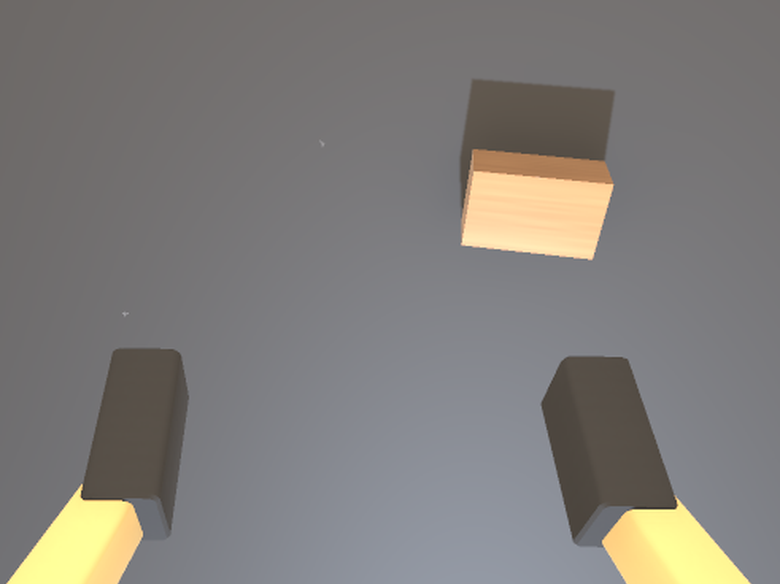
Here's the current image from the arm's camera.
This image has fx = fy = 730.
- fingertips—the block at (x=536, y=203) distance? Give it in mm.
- Roughly 179 mm
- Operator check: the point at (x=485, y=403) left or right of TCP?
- Right
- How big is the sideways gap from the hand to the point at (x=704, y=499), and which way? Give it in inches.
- 7.5 in right
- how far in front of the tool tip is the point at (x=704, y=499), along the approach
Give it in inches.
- Roughly 3.8 in
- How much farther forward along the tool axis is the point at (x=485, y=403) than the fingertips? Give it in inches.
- Roughly 5.0 in
